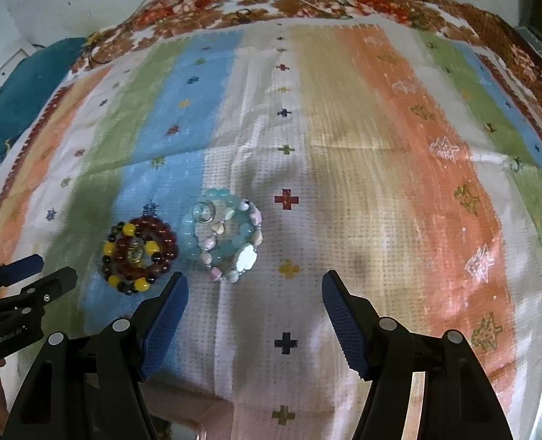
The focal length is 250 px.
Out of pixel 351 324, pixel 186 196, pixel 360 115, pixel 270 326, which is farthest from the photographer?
pixel 360 115

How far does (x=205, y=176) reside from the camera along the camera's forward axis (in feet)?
0.769

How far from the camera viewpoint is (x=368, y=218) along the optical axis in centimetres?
19.5

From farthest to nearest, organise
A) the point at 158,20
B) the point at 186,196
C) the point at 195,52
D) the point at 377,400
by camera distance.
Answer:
the point at 158,20 → the point at 195,52 → the point at 186,196 → the point at 377,400

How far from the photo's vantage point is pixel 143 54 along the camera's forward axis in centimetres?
42.5

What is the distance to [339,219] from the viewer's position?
19.8 cm

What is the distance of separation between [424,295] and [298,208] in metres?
0.131

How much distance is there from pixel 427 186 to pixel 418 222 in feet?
0.145

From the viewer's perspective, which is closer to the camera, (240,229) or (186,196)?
(240,229)

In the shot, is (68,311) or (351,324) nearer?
(351,324)

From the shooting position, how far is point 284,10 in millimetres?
434

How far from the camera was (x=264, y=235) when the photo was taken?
0.654ft

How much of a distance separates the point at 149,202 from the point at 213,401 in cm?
19.8

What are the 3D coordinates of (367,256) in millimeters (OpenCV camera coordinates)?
(76, 29, 183)

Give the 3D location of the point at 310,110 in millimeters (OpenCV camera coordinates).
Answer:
(47, -125, 260)

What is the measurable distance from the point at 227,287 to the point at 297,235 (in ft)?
0.225

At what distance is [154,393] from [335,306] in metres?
0.162

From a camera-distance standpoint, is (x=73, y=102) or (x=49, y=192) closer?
(x=49, y=192)

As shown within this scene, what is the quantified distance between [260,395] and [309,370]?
41 millimetres

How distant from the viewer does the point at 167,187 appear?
236 mm

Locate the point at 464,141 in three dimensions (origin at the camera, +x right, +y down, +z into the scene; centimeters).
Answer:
(24.7, -9.7, 22.7)

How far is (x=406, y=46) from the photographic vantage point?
340 mm

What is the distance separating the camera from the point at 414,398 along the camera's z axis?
0.413ft
